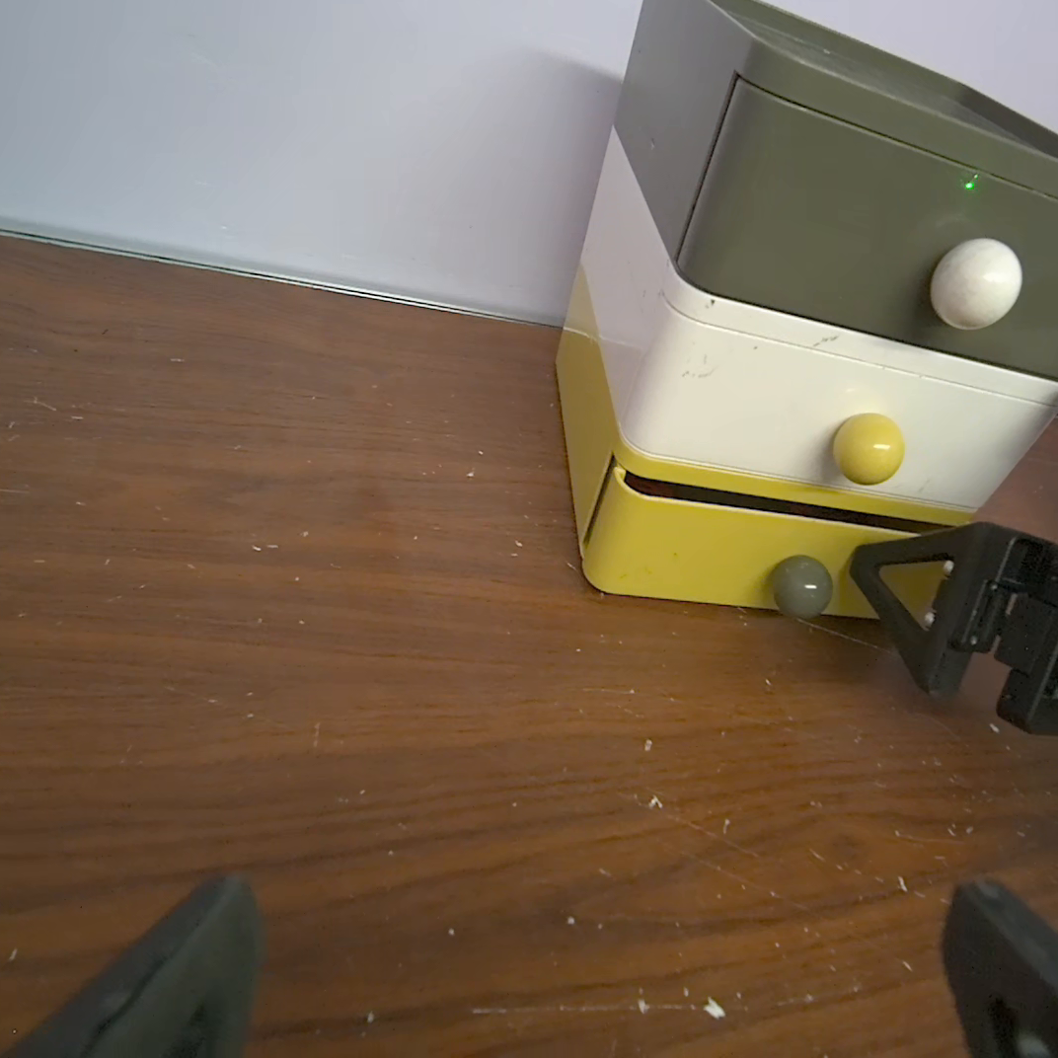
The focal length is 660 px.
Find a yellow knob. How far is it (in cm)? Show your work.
Position in the image: (869, 443)
Edge pixels: (832, 449), (904, 449)
Size in the image = 904 − 832 = 72 px
Real size ≈ 2.9 cm
Depth = focal length × real size / size in the image = 660 × 2.9 / 72 = 26.6 cm
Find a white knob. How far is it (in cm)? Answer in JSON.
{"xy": [975, 278], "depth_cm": 23.2}
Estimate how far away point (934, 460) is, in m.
0.317
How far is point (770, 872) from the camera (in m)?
0.256
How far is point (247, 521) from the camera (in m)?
0.300
